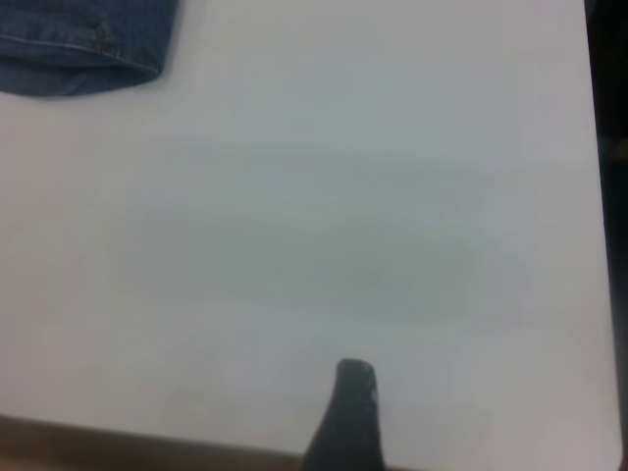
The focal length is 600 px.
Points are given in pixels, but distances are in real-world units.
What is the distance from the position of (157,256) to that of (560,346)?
29.4 centimetres

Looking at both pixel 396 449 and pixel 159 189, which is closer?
pixel 396 449

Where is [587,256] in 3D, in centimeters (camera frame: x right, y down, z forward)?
(20.4, 1.2, 44.1)

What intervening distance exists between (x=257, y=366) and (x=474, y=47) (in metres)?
0.32

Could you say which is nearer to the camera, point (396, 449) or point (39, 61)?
point (396, 449)

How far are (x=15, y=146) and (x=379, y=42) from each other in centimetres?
30.9

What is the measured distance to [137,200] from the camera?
0.46 meters

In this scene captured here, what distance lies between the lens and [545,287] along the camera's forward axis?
1.422ft

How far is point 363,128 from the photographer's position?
484mm

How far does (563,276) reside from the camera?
1.431 feet

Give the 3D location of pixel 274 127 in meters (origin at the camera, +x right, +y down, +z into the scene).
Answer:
(-0.028, -0.092, 0.484)

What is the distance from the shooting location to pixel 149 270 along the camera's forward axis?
43.6 cm

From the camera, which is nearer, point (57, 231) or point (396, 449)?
point (396, 449)

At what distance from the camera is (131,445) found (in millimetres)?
392

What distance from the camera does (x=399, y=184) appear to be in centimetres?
46.5

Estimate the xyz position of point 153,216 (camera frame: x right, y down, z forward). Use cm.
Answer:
(-11.7, -1.9, 45.3)

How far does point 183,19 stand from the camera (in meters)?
0.53

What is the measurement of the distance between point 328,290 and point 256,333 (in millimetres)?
60

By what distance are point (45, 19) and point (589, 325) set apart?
0.48 meters

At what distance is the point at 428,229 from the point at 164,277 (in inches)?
7.83

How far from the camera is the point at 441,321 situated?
0.42 metres
